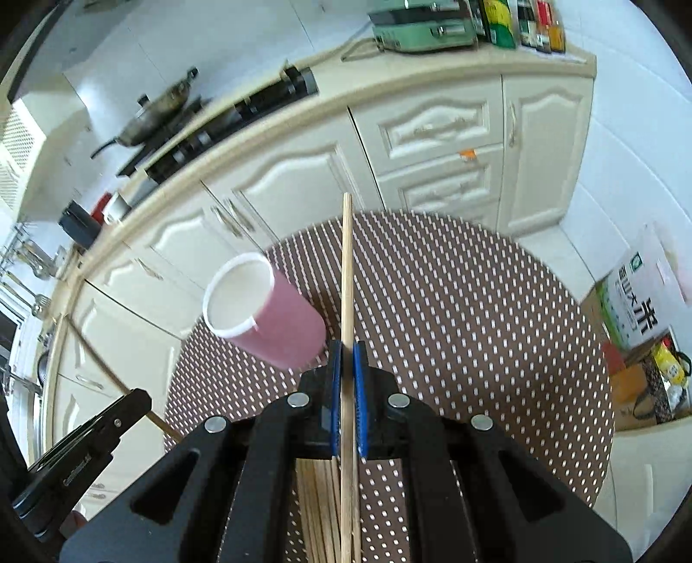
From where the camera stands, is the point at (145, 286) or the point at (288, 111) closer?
The point at (288, 111)

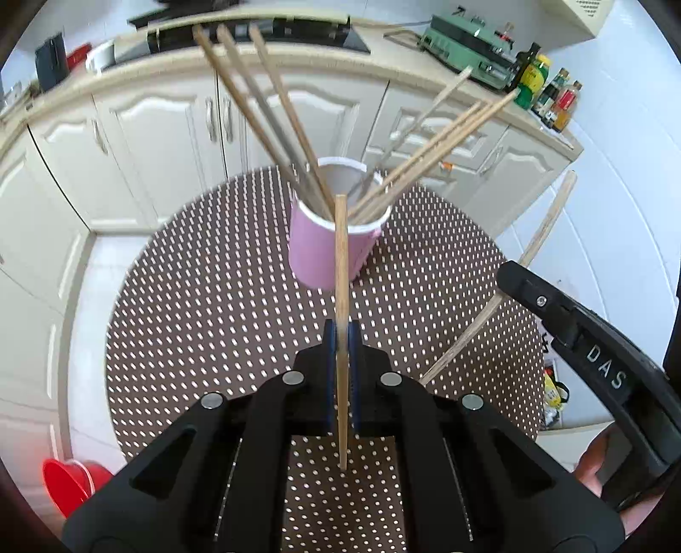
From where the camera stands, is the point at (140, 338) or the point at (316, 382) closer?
The point at (316, 382)

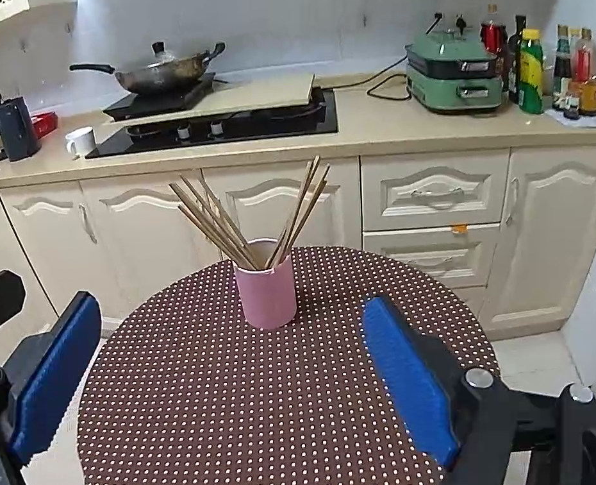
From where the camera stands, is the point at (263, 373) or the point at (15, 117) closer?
The point at (263, 373)

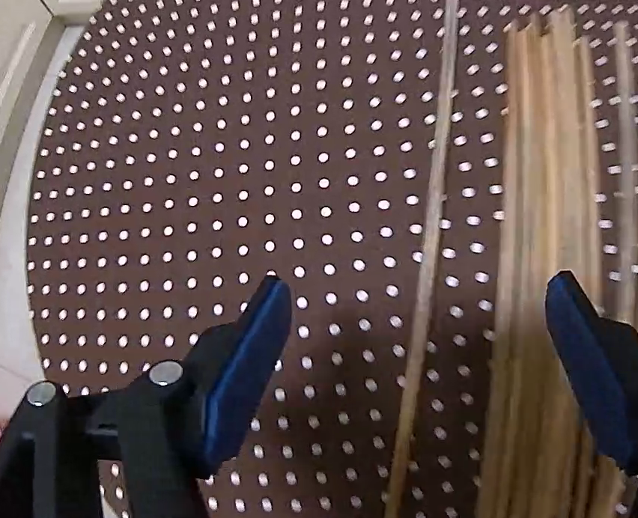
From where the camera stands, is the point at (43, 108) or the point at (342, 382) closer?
The point at (342, 382)

